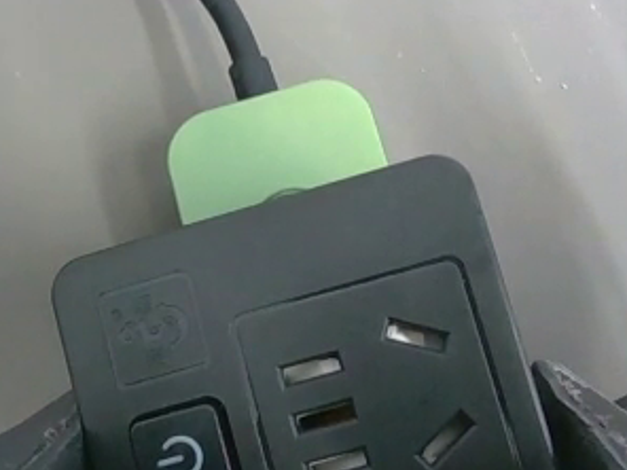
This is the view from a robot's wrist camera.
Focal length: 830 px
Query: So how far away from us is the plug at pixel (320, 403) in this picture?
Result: 4.2 inches
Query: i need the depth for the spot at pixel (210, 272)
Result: 4.3 inches
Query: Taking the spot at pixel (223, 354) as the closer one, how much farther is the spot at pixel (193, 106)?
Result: 4.2 inches
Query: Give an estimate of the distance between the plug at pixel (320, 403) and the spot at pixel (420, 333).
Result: 0.6 inches
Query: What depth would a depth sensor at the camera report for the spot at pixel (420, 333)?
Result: 4.3 inches
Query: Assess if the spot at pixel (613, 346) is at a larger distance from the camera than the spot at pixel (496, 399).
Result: yes
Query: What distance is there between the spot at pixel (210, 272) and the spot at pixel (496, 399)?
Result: 1.6 inches
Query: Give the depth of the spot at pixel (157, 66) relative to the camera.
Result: 8.3 inches
